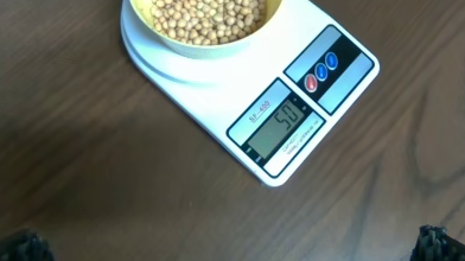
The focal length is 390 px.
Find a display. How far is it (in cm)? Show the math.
Pixel: (285, 119)
Opposite edges: (256, 150), (296, 108)
Apparent size = sqrt((296 - 256)^2 + (150 - 108)^2) = 58 px
Real size: about 4.9 cm
Distance = focal length * real size / apparent size = 390 * 4.9 / 58 = 32.9 cm
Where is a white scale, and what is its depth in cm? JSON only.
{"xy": [267, 96], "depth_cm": 32.0}
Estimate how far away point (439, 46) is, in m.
0.367
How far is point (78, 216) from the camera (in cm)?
30.2
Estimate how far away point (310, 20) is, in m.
0.345
